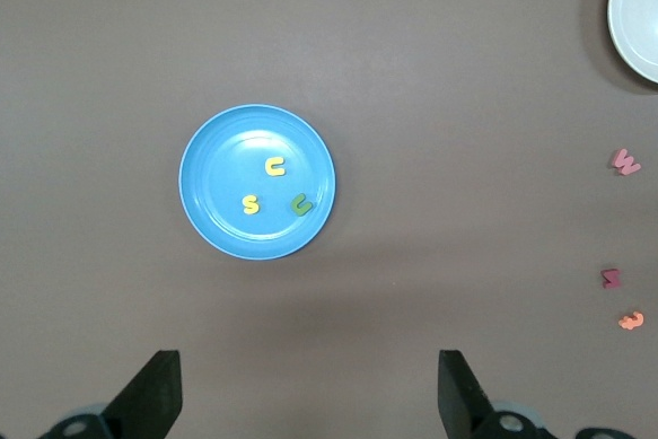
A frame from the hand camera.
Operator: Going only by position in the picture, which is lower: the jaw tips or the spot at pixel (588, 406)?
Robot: The spot at pixel (588, 406)
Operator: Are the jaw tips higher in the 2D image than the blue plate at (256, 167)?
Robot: No
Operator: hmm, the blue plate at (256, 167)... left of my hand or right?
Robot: Left
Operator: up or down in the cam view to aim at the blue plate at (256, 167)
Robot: Up
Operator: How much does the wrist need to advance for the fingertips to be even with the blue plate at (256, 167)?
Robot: 41.1 centimeters
